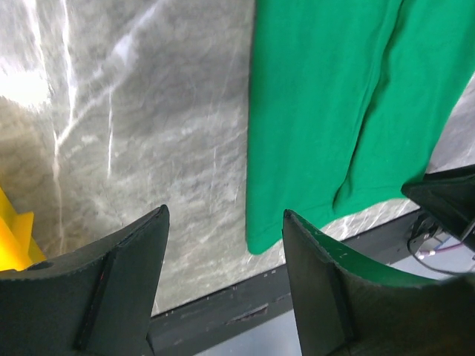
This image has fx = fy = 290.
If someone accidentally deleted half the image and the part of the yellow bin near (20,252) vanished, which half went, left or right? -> left
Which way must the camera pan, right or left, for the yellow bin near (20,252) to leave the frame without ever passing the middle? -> right
